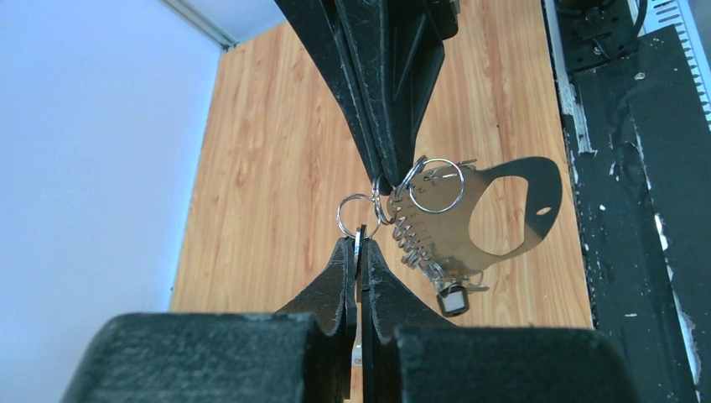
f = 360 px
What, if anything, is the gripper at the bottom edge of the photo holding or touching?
Its fingertips appear to be at a thin metal ring.
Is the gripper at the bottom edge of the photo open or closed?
Closed, or nearly so.
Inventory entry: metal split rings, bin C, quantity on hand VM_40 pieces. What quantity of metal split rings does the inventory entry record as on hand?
The inventory entry records VM_40 pieces on hand.
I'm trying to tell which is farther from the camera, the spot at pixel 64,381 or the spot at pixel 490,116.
spot at pixel 64,381
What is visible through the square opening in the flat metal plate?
The opening in the plate is rounded rather than square, and the wood-grain surface is visible through it.
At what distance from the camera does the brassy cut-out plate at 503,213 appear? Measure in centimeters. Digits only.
42.2
